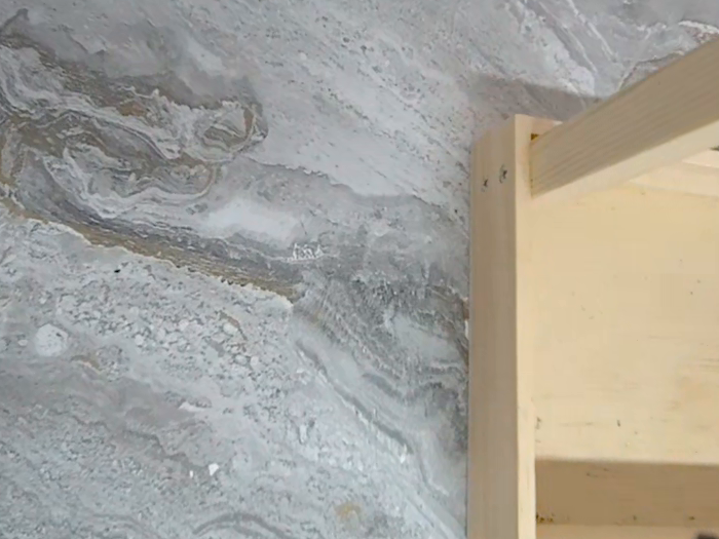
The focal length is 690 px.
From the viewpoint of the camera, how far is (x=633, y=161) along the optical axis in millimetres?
212

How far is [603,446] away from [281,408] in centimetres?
13.4

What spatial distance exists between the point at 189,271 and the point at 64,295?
0.141 ft

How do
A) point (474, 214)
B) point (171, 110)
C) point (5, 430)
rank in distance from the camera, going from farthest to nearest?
point (474, 214)
point (171, 110)
point (5, 430)

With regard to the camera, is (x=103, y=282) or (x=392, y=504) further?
(x=392, y=504)

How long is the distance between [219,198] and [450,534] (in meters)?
0.146

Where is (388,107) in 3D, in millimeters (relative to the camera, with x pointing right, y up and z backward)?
(11, 64, -285)

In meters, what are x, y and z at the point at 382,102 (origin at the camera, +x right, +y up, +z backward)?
(0.009, 0.066, -0.284)

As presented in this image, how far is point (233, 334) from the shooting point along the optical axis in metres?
0.256

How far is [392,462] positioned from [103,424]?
0.105 metres

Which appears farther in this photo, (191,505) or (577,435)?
(577,435)

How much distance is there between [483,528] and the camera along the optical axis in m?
0.264

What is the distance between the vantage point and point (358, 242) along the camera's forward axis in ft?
0.901

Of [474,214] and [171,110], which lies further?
[474,214]

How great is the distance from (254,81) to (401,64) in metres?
0.065

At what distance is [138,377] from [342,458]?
7.9 centimetres

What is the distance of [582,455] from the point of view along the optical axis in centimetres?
29.1

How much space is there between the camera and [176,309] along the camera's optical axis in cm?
25.0

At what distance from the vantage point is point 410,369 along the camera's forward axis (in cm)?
27.6

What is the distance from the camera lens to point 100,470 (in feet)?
0.778

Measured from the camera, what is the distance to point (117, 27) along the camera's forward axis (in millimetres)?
253

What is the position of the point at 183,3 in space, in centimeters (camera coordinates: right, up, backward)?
(-7.1, 9.9, -26.2)

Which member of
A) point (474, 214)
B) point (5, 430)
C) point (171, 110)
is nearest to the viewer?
point (5, 430)
